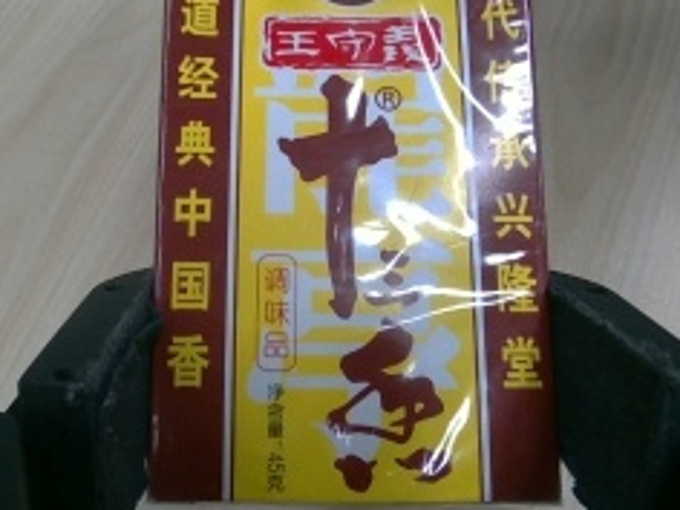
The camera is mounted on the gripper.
**How much farther into the scene does the surface at (396, 275) lie than the surface at (47, 419), in cm? Leave out the unit.**
2.3

**Along the viewing direction, how far away is the surface at (217, 200), in cm? Leave out the unit.**
8.4

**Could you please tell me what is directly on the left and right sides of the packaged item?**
The black gripper jaws

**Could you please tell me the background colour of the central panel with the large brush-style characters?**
Yellow

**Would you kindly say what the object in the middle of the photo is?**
A box of seasoning

**What's the z-distance of the box at (350, 217) from the camera, in cm? Leave out the unit.**
8.5

